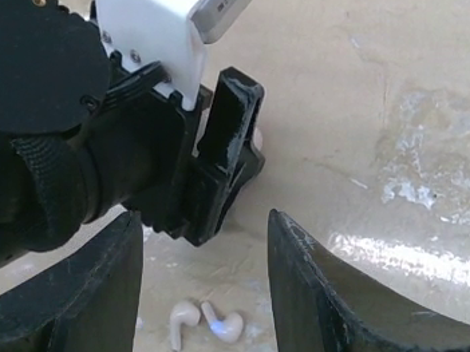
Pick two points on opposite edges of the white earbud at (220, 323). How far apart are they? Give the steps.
Real size ≈ 2.3 cm
Opposite edges: (206, 318), (241, 331)
Size in pixels = √((241 − 206)² + (331 − 318)²) = 37 px
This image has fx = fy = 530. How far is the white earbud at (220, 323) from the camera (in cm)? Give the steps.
Distance from the camera = focal length × real size ÷ size in pixels = 530 × 2.3 ÷ 37 = 32.9 cm
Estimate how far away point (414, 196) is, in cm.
31.5
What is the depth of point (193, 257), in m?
0.345
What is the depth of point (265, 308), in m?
0.321
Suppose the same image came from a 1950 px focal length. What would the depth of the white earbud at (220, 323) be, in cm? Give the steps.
Distance from the camera = focal length × real size ÷ size in pixels = 1950 × 2.3 ÷ 37 = 121.2 cm
